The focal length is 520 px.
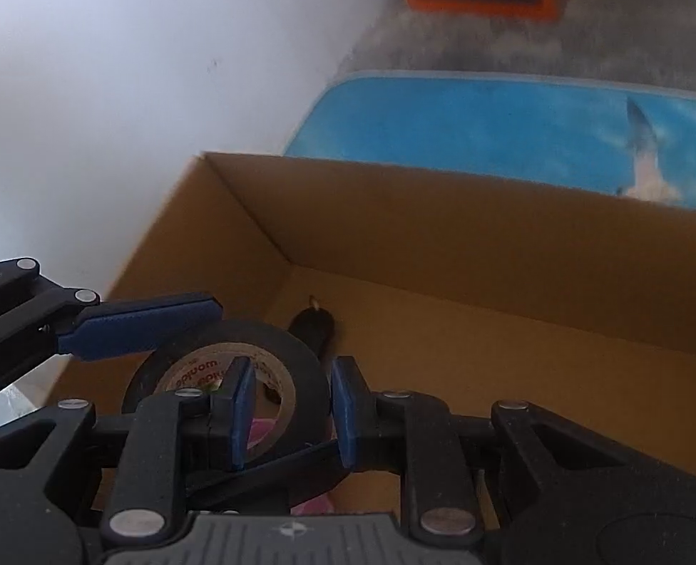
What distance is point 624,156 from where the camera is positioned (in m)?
0.301

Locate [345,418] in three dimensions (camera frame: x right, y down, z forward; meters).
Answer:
(0.000, 0.027, 0.102)

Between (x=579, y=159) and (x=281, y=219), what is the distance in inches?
7.59

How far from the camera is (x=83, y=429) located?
0.080 meters

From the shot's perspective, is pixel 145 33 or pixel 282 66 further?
pixel 282 66

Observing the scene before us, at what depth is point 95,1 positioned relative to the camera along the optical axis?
67.4 centimetres

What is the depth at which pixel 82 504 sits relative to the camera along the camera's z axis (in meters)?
0.074

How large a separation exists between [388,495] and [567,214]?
157mm

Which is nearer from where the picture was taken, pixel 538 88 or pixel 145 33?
pixel 538 88

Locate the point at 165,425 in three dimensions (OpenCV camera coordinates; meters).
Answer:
(-0.030, 0.024, 0.083)

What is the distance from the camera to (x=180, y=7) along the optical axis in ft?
2.646

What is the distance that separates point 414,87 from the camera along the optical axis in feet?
1.339

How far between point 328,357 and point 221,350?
0.134 metres

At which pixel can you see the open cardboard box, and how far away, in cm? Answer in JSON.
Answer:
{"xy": [548, 270], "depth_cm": 21.5}

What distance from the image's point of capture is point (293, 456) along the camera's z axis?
0.126 m

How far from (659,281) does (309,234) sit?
180 millimetres

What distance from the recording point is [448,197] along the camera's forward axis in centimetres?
20.4

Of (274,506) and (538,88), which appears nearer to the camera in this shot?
(274,506)
